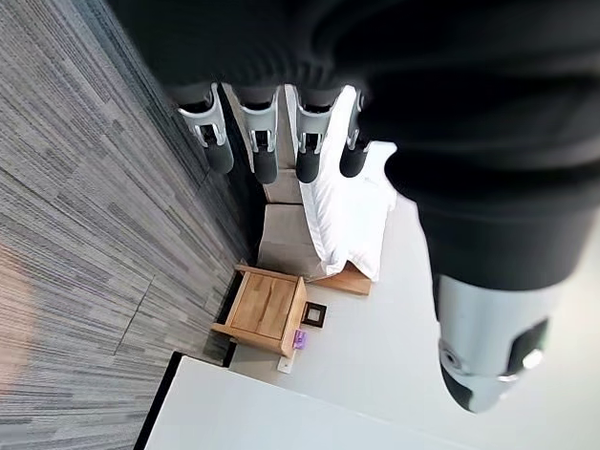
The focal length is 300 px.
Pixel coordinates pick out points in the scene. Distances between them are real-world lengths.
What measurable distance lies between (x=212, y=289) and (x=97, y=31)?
97.9 cm

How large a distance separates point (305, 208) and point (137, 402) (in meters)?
0.916

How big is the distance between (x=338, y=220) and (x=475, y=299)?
1.191 meters

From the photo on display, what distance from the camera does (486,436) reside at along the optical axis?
50.32 inches

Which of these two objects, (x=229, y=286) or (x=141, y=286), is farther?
(x=229, y=286)

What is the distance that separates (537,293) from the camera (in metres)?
0.070

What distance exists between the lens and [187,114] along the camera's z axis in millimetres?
118

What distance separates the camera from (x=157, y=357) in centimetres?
110.5

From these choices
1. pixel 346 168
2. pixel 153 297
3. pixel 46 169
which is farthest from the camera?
pixel 153 297

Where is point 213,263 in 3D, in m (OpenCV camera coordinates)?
(-0.389, 0.174, 1.351)

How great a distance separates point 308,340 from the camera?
1.576m

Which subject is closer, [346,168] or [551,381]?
[346,168]

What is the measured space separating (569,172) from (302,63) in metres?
0.054

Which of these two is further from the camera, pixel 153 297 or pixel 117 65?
pixel 153 297

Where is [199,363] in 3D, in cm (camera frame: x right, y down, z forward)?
(-39.5, 54.5, 115.7)

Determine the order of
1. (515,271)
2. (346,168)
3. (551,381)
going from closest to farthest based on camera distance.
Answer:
(515,271), (346,168), (551,381)

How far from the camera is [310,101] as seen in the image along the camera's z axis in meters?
0.124

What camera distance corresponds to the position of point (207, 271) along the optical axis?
4.335ft

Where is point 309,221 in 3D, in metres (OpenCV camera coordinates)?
(0.036, -0.014, 1.175)

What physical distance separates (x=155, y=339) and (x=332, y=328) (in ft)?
2.889

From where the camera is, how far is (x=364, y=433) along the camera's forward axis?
96.5 cm

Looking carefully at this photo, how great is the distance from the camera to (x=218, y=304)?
143.5cm

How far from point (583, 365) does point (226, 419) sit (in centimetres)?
167.7
